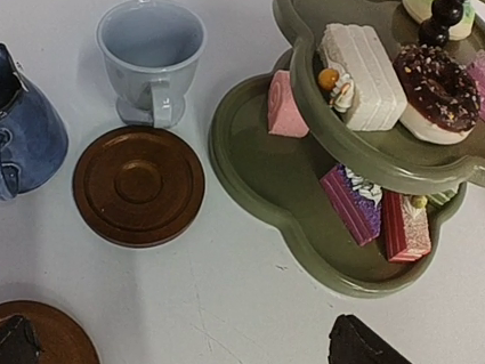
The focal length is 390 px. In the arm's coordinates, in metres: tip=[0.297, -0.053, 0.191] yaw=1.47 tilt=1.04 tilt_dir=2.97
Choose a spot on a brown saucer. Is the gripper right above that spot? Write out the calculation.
Brown saucer: at (69, 361)
Spot straight below the gripper: (157, 360)
Error right in the picture: about -0.064 m
Error up in the picture: about -0.005 m
Picture right, in the arm's axes = (cos(yaw), sin(yaw)) = (cos(1.47), sin(1.47)) = (0.101, 0.995)
Picture up, in the arm's axes = (-sin(yaw), cos(yaw)) = (-0.995, 0.101)
Move = error right * picture right + error up * picture up = -0.064 * (0.101, 0.995) + (-0.005) * (-0.995, 0.101) = (-0.001, -0.064) m
Goal = tip + move = (0.297, -0.053) + (-0.001, -0.064) = (0.296, -0.117) m
Length of the move = sqrt((-0.001)^2 + (-0.064)^2) = 0.064 m
Lined up (within 0.02 m)? 0.064 >= 0.02, so no
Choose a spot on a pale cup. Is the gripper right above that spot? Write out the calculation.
Pale cup: at (152, 56)
Spot straight below the gripper: (157, 360)
Error right in the picture: about -0.016 m
Error up in the picture: about 0.250 m
Picture right, in the arm's axes = (cos(yaw), sin(yaw)) = (cos(1.47), sin(1.47)) = (0.101, 0.995)
Picture up, in the arm's axes = (-sin(yaw), cos(yaw)) = (-0.995, 0.101)
Move = error right * picture right + error up * picture up = -0.016 * (0.101, 0.995) + 0.250 * (-0.995, 0.101) = (-0.250, 0.009) m
Goal = tip + move = (0.297, -0.053) + (-0.250, 0.009) = (0.047, -0.044) m
Length of the move = sqrt((-0.250)^2 + 0.009^2) = 0.250 m
Lined up (within 0.02 m)? 0.250 >= 0.02, so no
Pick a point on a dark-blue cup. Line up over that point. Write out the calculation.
Dark-blue cup: at (9, 124)
Spot straight below the gripper: (157, 360)
Error right in the picture: about -0.116 m
Error up in the picture: about 0.147 m
Picture right, in the arm's axes = (cos(yaw), sin(yaw)) = (cos(1.47), sin(1.47)) = (0.101, 0.995)
Picture up, in the arm's axes = (-sin(yaw), cos(yaw)) = (-0.995, 0.101)
Move = error right * picture right + error up * picture up = -0.116 * (0.101, 0.995) + 0.147 * (-0.995, 0.101) = (-0.158, -0.101) m
Goal = tip + move = (0.297, -0.053) + (-0.158, -0.101) = (0.139, -0.154) m
Length of the move = sqrt((-0.158)^2 + (-0.101)^2) = 0.188 m
Lined up already (within 0.02 m)? 0.188 >= 0.02, so no
